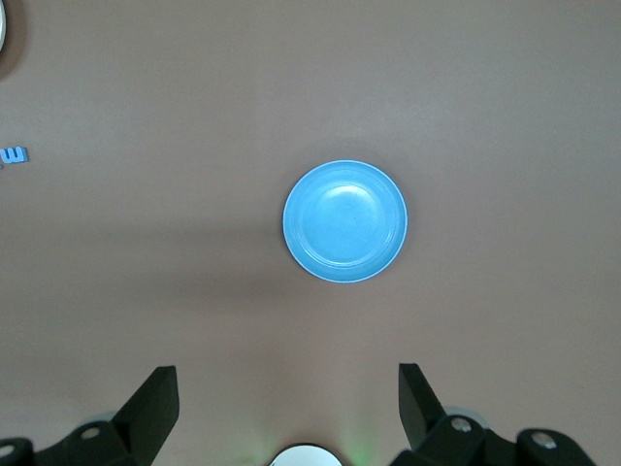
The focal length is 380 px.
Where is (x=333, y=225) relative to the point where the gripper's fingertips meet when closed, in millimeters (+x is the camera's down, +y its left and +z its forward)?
(-74, -45, 458)

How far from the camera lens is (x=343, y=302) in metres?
0.650

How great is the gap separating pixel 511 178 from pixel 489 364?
12.92 inches

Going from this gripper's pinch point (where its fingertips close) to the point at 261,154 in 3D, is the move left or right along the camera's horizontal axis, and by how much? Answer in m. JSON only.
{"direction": "left", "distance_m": 0.072}

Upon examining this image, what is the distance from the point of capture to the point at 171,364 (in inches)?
26.77

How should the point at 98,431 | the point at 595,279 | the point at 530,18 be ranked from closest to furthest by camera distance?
the point at 98,431 → the point at 530,18 → the point at 595,279

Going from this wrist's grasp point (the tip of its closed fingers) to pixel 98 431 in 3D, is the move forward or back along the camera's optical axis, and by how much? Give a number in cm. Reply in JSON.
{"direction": "back", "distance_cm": 6.0}

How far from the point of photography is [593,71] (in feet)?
1.868

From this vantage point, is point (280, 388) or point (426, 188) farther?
point (280, 388)

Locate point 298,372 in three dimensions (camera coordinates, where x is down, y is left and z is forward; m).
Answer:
(0.249, 0.026, 0.676)

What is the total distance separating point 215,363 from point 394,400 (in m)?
0.331

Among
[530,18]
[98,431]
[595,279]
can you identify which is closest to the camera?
[98,431]

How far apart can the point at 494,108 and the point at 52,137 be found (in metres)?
0.713

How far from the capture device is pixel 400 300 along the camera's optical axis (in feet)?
2.118

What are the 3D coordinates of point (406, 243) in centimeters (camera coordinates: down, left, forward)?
(1.4, -15.6, 62.7)

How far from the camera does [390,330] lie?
0.656 meters

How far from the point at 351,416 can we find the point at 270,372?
17.2cm

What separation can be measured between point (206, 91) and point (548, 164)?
0.558 metres

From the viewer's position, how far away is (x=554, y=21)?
55.9 cm

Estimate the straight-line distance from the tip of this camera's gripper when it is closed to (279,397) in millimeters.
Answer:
577

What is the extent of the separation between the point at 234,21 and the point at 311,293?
0.451 metres

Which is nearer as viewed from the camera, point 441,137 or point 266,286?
point 441,137

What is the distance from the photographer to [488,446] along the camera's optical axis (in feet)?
0.325

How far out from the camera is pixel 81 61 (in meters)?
0.588

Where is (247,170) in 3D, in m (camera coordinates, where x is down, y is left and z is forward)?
(-0.105, 0.105, 0.613)

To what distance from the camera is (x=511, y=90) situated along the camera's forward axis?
1.897ft

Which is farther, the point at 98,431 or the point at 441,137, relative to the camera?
the point at 441,137
